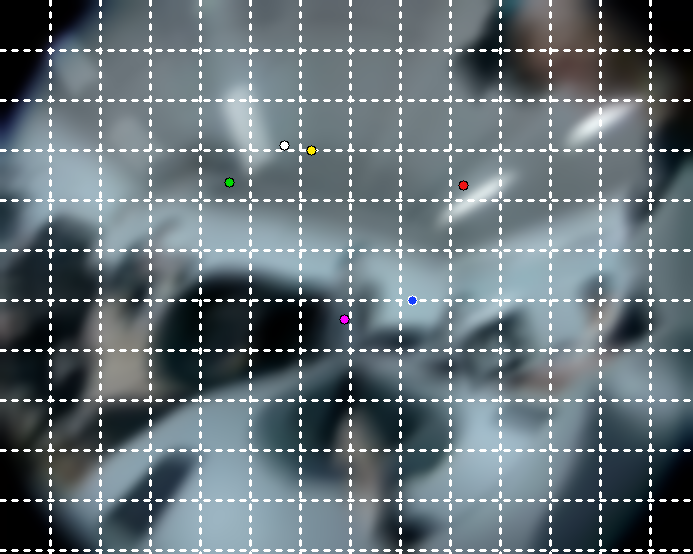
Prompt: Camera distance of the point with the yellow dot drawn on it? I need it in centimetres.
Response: 260 centimeters

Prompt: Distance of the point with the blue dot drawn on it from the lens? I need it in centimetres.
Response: 358 centimeters

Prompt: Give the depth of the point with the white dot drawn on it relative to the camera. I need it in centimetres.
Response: 248 centimeters

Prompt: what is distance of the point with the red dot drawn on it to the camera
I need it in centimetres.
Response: 258 centimeters

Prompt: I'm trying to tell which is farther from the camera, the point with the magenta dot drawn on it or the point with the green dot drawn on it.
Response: the point with the green dot drawn on it

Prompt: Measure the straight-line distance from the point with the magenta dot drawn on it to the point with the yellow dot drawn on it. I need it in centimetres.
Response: 350 centimeters

